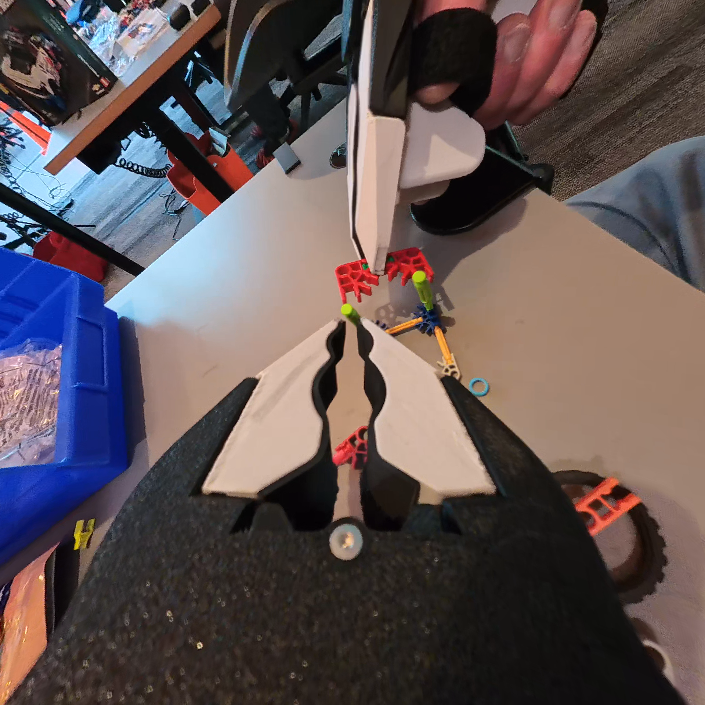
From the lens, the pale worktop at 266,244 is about 268 millimetres away.
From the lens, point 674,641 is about 100 millimetres away.
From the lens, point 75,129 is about 992 millimetres away.
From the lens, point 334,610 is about 43 millimetres away.
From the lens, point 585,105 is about 1009 millimetres away.
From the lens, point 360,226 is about 144 millimetres away.
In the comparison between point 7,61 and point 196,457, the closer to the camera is point 196,457.
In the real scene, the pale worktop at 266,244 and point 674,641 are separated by 318 millimetres, point to point.
